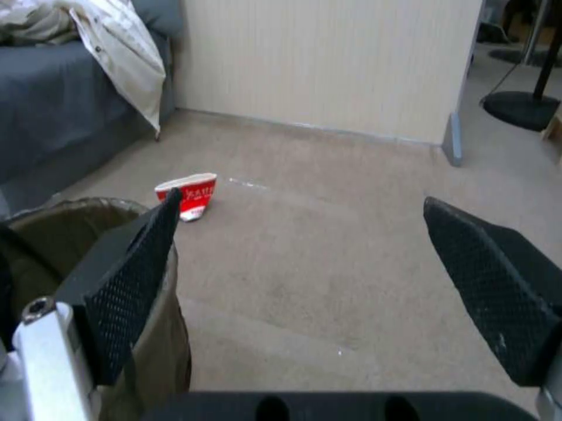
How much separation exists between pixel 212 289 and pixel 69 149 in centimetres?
58.9

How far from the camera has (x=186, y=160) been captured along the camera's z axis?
1.033 m

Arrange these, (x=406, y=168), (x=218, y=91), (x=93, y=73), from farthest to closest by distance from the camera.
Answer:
(x=218, y=91)
(x=406, y=168)
(x=93, y=73)

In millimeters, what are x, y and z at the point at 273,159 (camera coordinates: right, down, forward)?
(-32, -146, 1050)

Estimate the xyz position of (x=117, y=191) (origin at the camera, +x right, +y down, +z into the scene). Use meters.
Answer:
(-0.513, -0.049, 0.886)

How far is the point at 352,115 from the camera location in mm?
1201

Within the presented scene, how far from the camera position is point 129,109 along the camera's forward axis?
1.010 meters

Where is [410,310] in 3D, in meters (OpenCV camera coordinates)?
(0.265, 0.153, 0.594)

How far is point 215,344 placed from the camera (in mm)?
533

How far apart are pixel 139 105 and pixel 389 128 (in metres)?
0.973

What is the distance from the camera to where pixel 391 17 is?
1.032 metres

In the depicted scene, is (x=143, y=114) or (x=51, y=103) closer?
(x=51, y=103)

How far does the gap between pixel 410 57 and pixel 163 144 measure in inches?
38.46

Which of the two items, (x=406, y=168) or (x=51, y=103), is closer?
(x=51, y=103)

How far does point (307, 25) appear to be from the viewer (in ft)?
3.615

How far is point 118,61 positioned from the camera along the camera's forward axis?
91.9 cm

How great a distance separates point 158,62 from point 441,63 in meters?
1.041

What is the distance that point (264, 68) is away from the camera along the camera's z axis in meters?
1.204

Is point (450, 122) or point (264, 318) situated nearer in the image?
point (264, 318)

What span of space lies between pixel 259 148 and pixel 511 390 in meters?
0.897

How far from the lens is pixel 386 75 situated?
1111mm

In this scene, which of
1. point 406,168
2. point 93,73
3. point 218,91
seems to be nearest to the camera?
point 93,73

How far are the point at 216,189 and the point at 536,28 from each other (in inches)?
117.04
